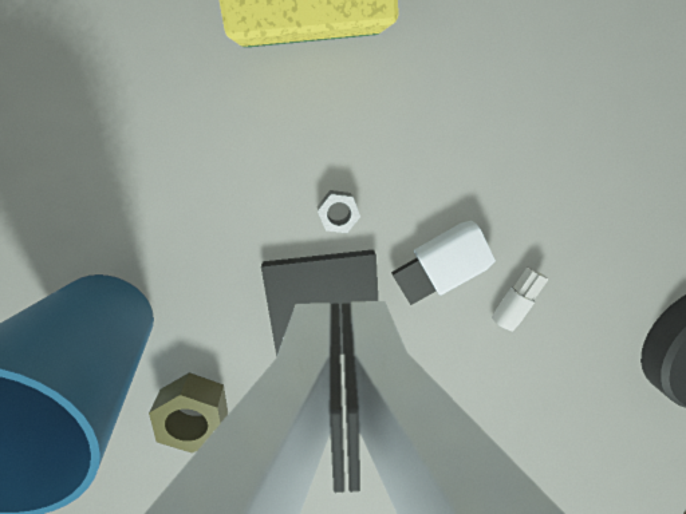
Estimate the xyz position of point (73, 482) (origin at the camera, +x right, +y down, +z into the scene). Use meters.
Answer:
(-0.106, 0.089, 0.161)

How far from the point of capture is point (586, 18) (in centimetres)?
19.3

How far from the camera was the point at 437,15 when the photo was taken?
0.187 meters

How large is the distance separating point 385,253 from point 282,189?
0.221 feet

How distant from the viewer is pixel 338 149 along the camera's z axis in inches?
8.08

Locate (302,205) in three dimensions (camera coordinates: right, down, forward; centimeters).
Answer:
(-2.2, -2.7, 21.5)

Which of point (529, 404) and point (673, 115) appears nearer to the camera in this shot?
point (673, 115)

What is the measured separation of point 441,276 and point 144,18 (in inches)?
7.36

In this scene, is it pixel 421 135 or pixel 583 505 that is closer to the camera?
pixel 421 135

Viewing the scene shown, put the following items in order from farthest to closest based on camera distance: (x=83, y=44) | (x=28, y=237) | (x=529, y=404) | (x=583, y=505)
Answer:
(x=583, y=505) → (x=529, y=404) → (x=28, y=237) → (x=83, y=44)

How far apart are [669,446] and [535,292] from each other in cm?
20.4

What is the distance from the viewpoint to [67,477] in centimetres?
16.5

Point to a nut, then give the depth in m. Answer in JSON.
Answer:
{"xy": [340, 222], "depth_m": 0.215}

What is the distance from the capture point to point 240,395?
25.8 centimetres

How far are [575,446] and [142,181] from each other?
342 millimetres

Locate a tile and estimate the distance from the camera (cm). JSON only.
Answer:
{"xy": [316, 285], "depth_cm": 22.5}

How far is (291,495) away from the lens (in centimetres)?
6.7

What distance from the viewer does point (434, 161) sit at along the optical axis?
212 mm

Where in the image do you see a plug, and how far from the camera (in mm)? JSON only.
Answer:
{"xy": [445, 263], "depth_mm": 220}

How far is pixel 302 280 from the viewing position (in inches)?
8.76

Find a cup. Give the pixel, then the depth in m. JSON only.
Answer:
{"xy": [81, 372], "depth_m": 0.152}
